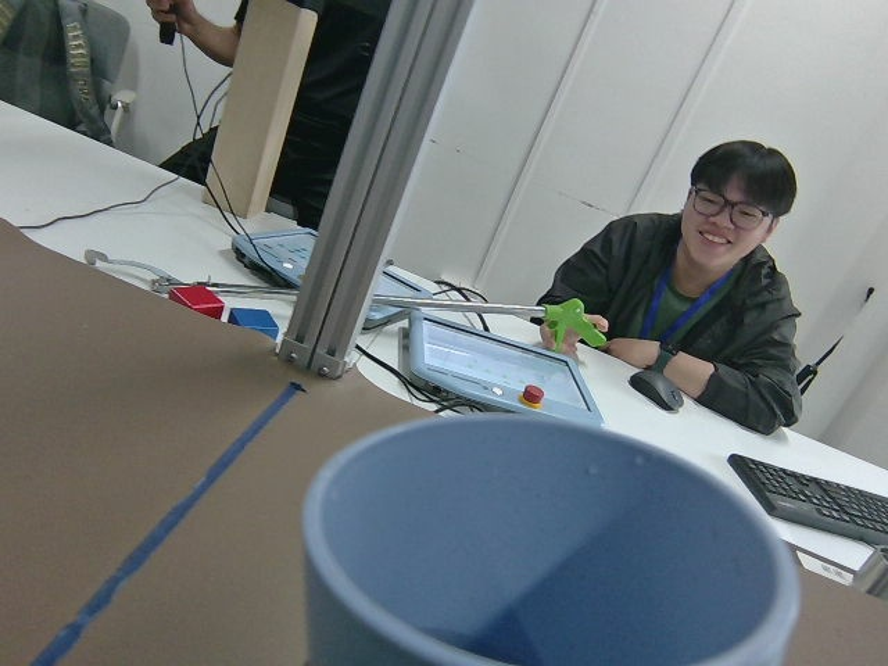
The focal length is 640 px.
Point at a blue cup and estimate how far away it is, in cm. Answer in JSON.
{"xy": [473, 540], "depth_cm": 18.3}
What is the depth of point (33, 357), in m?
0.490
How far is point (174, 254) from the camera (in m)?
0.982
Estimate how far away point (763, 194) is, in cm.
107.5
